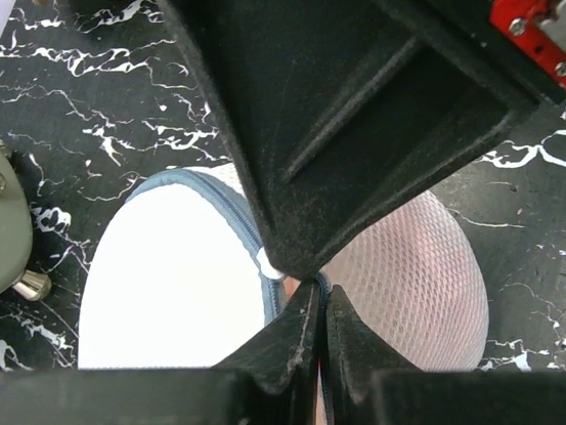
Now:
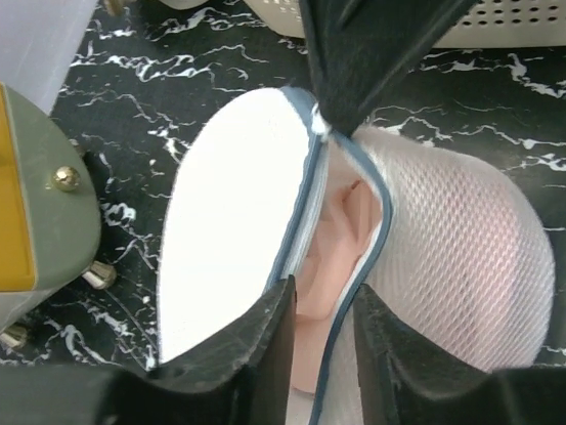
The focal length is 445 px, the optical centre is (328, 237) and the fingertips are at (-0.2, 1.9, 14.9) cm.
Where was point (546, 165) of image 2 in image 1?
[489, 162]
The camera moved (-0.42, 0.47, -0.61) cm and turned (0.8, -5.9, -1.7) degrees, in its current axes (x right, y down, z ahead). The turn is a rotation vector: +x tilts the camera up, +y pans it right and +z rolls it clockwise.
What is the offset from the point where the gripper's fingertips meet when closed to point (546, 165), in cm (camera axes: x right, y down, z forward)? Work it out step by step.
Match in image 1: (489, 162)
Lens distortion: small
Without the rotation = (489, 162) rotated by (-0.8, 5.9, 1.7) degrees = (545, 171)
Parallax in y = 171 − 165 = 6 px, too small to triangulate
Depth ≈ 29.0 cm
Right of the camera = (x − centre x) × depth ÷ focal length = (546 − 328) × 29.0 ÷ 445 = 14.2 cm
Down from the camera = (y − centre y) × depth ÷ focal length = (165 − 237) × 29.0 ÷ 445 = -4.7 cm
Offset = (right, down, depth) − fingertips = (14.2, -4.7, 29.0) − (-0.2, 1.9, 14.9) = (14.4, -6.6, 14.1) cm
Would the fingertips close on that exact spot? no
